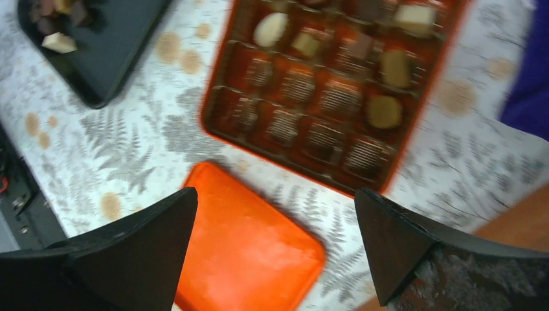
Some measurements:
Is the pixel column number of the purple cloth at 525,116 higher than that of the image's centre column?
(A) yes (B) no
Answer: (A) yes
Suppose a camera move to centre the purple cloth at 525,116 is too small. Which side of centre will the purple cloth at 525,116 still be on, left or right?
(A) right (B) left
Answer: (A) right
